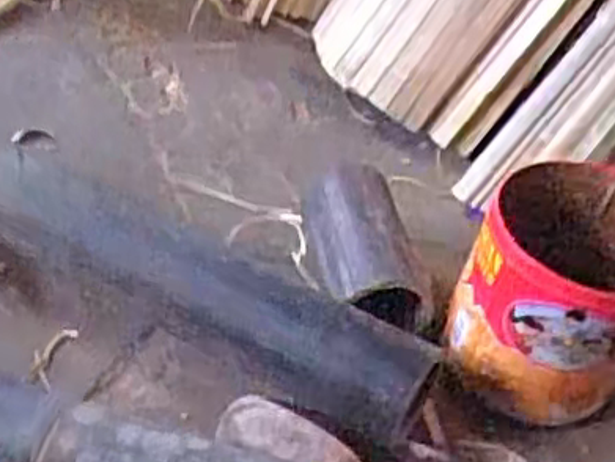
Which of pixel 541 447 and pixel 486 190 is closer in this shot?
pixel 541 447

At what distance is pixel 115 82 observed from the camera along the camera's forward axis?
108.2cm

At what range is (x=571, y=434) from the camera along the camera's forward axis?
78.8cm

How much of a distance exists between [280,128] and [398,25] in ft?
0.52

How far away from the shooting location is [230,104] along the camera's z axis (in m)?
1.08

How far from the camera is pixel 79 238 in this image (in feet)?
2.63

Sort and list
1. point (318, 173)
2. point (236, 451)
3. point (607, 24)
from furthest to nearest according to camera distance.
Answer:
1. point (318, 173)
2. point (607, 24)
3. point (236, 451)

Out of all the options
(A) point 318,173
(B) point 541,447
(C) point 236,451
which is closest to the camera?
(C) point 236,451

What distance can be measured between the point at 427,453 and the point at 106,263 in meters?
0.31

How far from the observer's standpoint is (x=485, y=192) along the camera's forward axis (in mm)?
965

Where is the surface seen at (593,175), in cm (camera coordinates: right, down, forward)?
(22.3, -4.2, 79.7)

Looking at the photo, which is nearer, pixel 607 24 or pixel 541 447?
pixel 541 447

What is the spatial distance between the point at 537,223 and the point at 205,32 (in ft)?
1.91

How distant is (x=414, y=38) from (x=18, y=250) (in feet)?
1.53

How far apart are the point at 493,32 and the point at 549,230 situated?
0.27m

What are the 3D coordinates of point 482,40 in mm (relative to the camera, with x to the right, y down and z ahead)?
(169, -187, 997)

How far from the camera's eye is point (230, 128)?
1069mm

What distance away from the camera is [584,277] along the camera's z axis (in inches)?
32.05

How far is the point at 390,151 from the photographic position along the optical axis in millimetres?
1008

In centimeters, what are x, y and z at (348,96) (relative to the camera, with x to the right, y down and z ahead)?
(4.2, -14.4, 106.8)

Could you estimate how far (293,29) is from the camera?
1216 mm

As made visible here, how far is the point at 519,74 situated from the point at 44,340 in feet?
1.79
